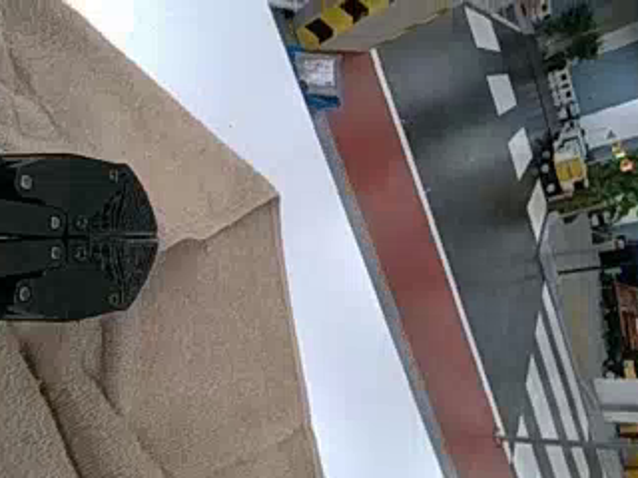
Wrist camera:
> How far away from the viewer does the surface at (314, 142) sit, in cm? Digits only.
46
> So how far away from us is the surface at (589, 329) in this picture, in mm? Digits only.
7894
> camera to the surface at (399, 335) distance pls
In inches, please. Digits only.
88
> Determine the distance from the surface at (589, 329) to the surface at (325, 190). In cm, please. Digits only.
902
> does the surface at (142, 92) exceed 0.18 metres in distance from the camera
Yes
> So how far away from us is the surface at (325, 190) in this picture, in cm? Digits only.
46
